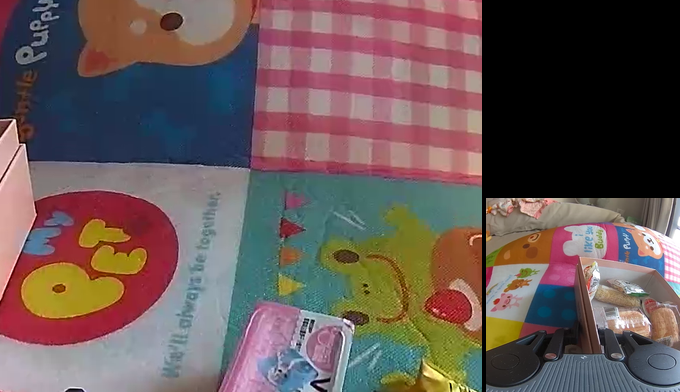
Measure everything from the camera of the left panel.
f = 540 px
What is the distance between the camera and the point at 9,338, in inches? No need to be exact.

9 inches or so.

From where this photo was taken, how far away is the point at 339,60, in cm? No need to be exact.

Maybe 37 centimetres.

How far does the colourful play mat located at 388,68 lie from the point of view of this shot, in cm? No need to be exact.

It's 37 centimetres away.

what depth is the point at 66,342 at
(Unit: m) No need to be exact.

Its depth is about 0.24 metres.

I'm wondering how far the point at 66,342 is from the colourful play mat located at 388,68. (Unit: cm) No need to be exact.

Close to 27 centimetres.

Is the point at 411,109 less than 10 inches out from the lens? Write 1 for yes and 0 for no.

0

